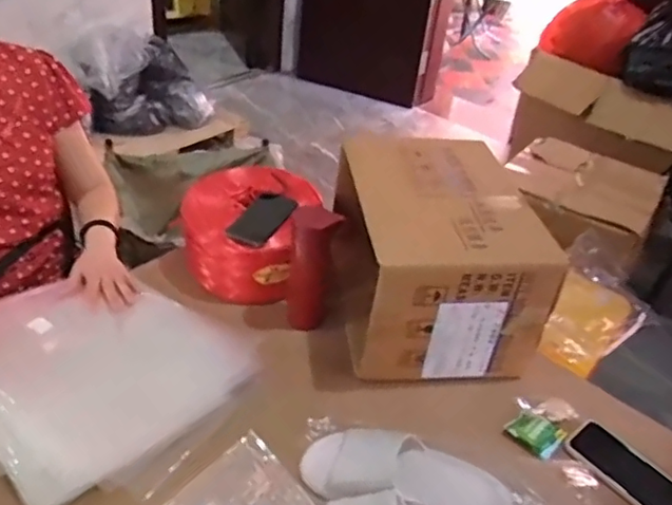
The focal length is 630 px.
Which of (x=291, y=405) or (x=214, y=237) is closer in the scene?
(x=291, y=405)

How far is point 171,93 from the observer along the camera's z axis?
2.405 meters

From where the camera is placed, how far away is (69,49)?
2455mm

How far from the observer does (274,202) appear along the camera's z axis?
110.7 cm

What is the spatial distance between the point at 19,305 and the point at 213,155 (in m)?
0.572

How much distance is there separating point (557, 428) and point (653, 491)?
0.144 m

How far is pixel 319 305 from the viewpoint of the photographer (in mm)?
1038

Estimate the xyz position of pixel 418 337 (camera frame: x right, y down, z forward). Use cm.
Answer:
(12.1, 12.5, 92.5)

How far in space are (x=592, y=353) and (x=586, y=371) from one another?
0.129 feet

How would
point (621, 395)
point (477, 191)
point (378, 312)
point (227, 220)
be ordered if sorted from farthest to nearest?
1. point (621, 395)
2. point (227, 220)
3. point (477, 191)
4. point (378, 312)

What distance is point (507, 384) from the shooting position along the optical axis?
98.7cm

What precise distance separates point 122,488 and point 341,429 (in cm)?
29.3

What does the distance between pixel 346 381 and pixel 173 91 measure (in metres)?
1.772

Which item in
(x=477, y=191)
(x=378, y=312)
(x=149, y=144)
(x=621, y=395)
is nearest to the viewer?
(x=378, y=312)

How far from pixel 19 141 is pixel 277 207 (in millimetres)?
464

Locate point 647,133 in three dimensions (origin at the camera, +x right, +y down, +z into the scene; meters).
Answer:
(1.012, -0.386, 2.044)

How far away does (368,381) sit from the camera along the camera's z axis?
95.8 cm

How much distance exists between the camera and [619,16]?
2.088 metres

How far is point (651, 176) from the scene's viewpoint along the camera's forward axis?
6.442 ft

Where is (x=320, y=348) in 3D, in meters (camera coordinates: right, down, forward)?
(-0.025, 0.151, 0.991)

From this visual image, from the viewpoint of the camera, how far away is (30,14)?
2.338 meters

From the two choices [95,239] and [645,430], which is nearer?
[645,430]

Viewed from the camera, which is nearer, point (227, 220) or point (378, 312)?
point (378, 312)
